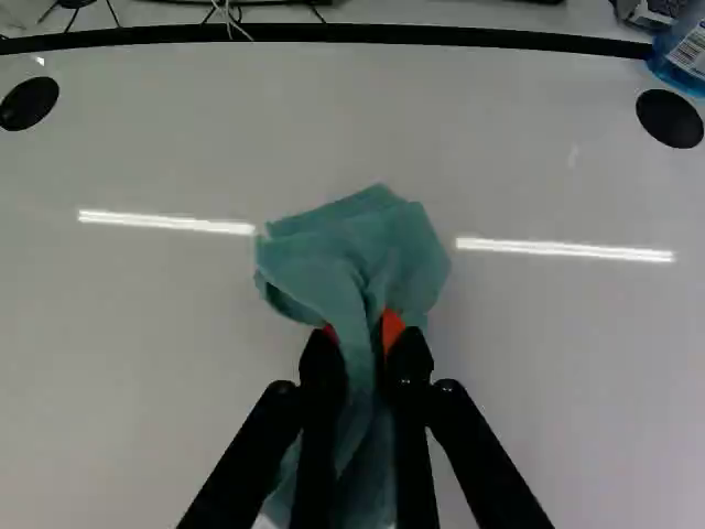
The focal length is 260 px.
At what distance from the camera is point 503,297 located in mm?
260

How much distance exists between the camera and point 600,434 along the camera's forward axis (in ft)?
0.749

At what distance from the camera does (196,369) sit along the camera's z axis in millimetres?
243

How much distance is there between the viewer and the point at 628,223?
279mm

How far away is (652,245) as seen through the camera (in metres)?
0.272

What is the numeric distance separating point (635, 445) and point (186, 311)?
0.435 metres

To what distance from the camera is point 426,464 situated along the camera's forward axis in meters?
0.092

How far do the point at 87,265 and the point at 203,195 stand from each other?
0.138m

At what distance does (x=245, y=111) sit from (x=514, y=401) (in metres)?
0.426

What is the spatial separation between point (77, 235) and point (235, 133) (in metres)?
0.204

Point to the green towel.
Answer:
[358, 247]

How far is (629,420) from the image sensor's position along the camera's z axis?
0.231 metres

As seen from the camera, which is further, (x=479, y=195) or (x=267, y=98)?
(x=267, y=98)

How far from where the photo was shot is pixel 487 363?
244 mm

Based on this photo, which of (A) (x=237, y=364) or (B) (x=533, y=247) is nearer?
(A) (x=237, y=364)

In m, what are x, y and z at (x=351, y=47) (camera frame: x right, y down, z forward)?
(-0.014, -0.296, 0.340)

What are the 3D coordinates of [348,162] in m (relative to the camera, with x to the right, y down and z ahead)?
(-0.016, -0.127, 0.298)

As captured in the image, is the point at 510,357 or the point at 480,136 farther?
the point at 480,136
